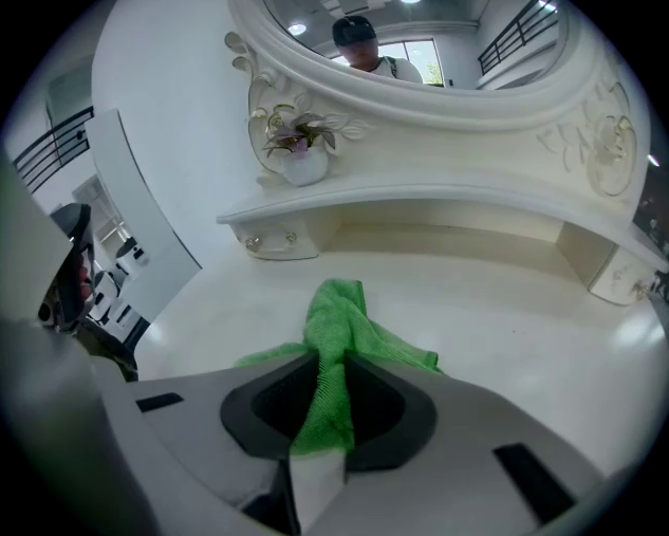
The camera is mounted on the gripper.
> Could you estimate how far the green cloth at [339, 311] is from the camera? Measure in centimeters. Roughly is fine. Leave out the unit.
12
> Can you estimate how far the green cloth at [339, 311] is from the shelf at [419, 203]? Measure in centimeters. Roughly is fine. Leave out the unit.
20
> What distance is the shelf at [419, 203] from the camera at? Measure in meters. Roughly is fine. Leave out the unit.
0.21
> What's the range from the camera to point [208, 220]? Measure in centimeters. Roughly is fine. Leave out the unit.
54
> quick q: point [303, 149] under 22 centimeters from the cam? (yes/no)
yes
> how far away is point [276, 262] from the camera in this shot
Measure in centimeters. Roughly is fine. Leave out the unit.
24
